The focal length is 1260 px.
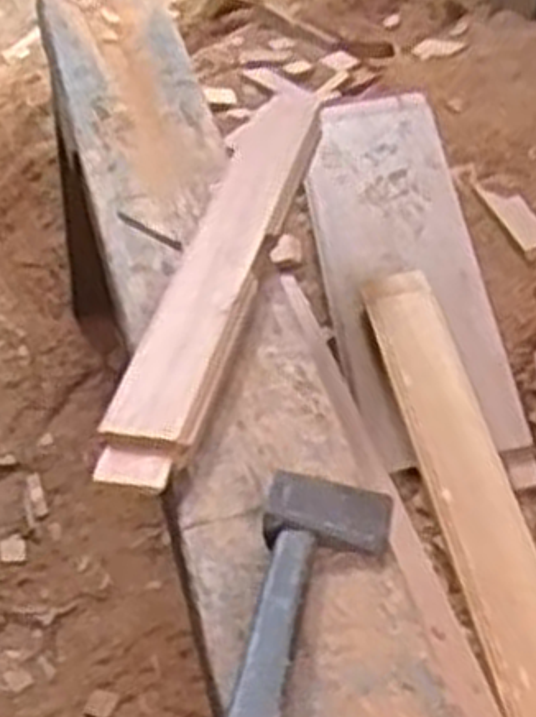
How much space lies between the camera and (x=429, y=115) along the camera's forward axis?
1.88 m

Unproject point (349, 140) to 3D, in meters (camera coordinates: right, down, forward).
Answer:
(0.119, -0.312, 1.852)

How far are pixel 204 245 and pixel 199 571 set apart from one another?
0.47m

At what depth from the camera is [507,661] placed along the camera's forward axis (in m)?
1.23

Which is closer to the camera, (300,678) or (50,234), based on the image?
(300,678)

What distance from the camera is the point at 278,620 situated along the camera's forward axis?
1.01 meters

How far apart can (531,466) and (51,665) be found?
31.28 inches

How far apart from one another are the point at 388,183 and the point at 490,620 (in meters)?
0.72

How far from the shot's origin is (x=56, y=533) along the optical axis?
2050 mm

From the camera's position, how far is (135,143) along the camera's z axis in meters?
1.66

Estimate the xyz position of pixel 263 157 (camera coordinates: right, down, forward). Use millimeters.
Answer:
(-3, -238, 1540)

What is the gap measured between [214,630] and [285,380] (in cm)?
32.2

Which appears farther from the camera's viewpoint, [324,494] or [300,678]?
[324,494]

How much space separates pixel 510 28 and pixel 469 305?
666 mm

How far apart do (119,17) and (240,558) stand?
112.8cm

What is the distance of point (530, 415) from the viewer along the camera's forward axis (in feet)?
4.95

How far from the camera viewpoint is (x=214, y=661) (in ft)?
3.30

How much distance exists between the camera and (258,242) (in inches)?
55.17

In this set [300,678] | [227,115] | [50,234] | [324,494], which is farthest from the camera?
[50,234]

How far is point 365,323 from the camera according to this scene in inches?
62.58

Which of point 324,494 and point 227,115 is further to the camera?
point 227,115

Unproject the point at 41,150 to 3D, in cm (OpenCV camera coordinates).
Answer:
(-45.3, -41.4, 263.6)

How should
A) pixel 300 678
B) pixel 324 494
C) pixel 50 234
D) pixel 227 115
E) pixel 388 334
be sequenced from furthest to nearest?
pixel 50 234 > pixel 227 115 > pixel 388 334 > pixel 324 494 > pixel 300 678
